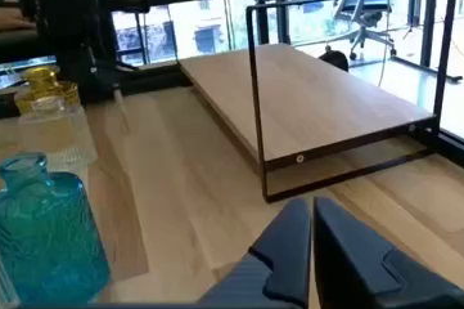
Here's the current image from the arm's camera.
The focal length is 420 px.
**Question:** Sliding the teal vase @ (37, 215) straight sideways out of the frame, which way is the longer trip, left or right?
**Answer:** right

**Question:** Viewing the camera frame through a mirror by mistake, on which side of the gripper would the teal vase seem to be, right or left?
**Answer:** right

